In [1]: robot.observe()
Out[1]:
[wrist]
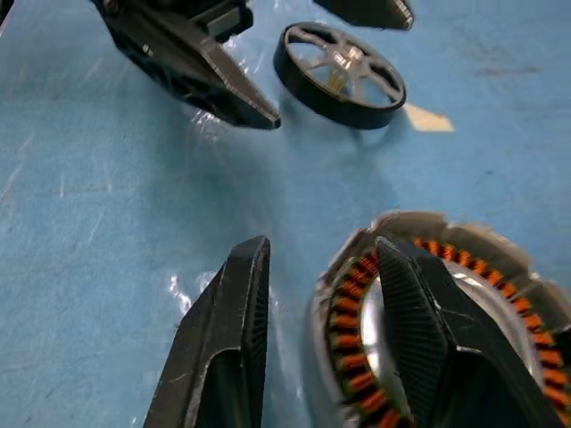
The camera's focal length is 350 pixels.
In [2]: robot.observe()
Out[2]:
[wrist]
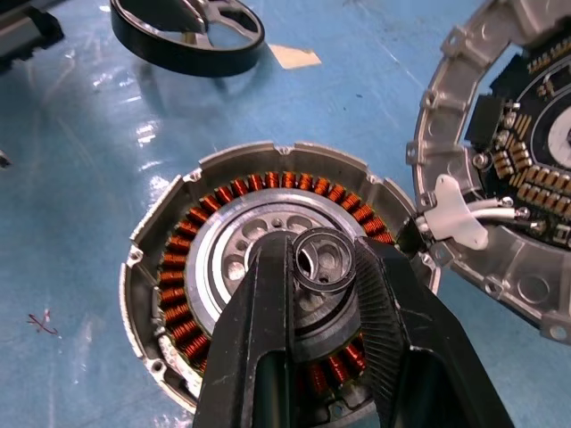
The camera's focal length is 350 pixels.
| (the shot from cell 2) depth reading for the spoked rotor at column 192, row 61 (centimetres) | 17.8 |
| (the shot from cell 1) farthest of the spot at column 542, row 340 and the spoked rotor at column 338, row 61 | spoked rotor at column 338, row 61 |
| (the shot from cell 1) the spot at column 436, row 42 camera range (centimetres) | 29.3 |
